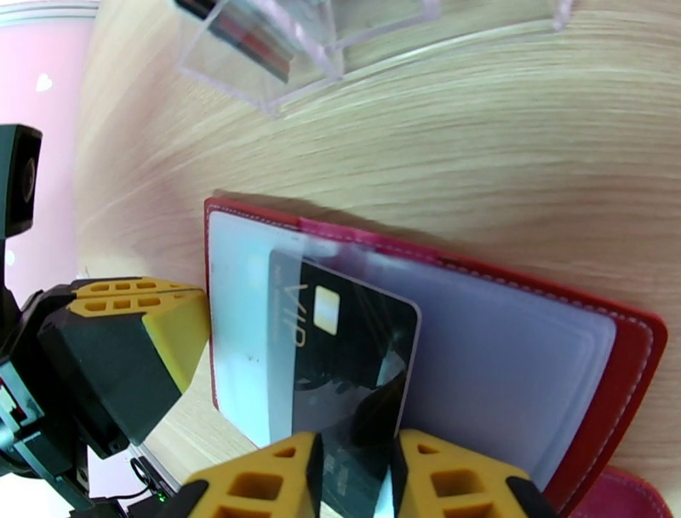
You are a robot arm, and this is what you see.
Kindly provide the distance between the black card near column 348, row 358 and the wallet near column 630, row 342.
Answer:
67 mm
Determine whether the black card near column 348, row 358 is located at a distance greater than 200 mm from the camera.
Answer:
No
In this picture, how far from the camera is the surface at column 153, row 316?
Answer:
110 mm
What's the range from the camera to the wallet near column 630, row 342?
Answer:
52 mm
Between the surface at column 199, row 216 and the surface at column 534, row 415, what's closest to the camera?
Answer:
The surface at column 534, row 415
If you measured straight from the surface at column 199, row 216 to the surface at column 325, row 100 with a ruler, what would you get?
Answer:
83 mm
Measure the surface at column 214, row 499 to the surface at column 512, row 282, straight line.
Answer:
76 mm
